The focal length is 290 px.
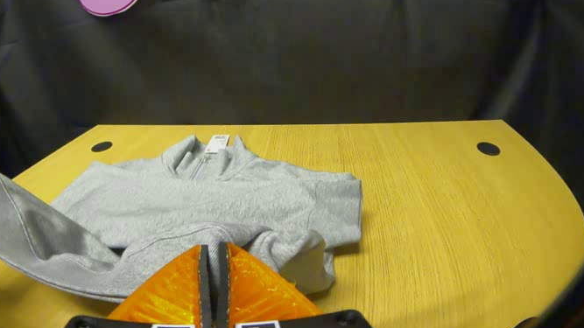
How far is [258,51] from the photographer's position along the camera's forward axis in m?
0.561

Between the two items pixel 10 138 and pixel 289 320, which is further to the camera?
pixel 10 138

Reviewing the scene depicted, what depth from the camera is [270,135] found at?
2.044 ft

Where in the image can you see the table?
(465, 212)

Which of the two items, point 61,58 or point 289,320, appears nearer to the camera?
point 289,320

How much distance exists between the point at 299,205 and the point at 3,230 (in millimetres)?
315

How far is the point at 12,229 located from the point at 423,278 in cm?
41.1

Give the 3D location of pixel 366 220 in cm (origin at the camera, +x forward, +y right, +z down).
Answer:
(36.7, 10.4, 8.8)

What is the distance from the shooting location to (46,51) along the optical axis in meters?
0.554

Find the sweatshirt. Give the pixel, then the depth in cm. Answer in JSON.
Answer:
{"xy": [211, 204], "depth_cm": 34.9}

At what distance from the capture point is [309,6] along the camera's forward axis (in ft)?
1.619

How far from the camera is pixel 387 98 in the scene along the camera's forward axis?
60.6 centimetres

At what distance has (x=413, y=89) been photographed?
586 mm

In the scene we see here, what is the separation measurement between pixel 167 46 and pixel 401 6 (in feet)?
1.793

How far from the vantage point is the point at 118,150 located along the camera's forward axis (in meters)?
0.567

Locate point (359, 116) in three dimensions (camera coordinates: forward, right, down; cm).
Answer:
(64.0, 16.1, -11.8)

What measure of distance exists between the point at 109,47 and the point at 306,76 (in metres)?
0.513

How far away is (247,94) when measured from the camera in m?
0.627

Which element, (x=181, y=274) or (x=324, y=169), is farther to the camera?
(x=324, y=169)
